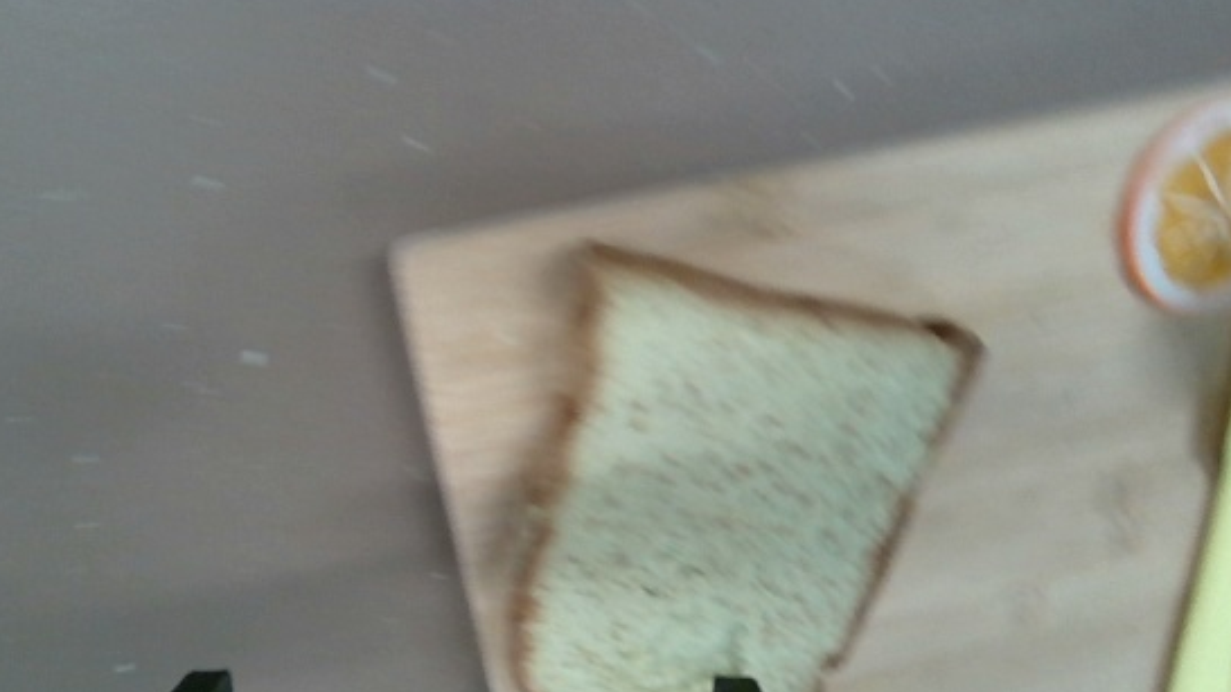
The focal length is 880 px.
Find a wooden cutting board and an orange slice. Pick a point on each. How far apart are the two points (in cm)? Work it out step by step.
Wooden cutting board: at (999, 672), depth ≈ 29.8 cm
Orange slice: at (1187, 217), depth ≈ 24.6 cm
Offset in the image plane ≈ 14.9 cm
Depth offset = 29.8 - 24.6 = 5.2 cm
Straight-line distance = √(offset in the image plane² + depth offset²) = √(14.9² + 5.2²) = 15.8 cm
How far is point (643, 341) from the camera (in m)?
0.230
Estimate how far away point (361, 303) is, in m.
0.240
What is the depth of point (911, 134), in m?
0.246
